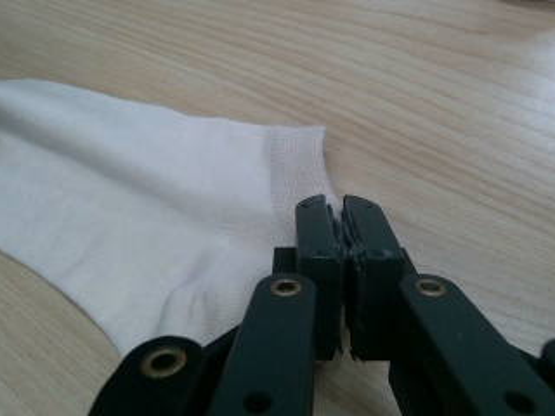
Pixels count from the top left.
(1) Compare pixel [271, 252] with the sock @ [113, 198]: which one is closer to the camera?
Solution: Pixel [271, 252]
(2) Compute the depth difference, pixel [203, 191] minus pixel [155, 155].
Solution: Around -0.021 m
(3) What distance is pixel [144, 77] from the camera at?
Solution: Around 0.170 m
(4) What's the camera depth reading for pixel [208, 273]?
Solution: Around 0.096 m
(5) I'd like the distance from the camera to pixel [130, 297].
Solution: Around 0.113 m
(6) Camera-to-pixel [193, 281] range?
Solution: Around 0.096 m
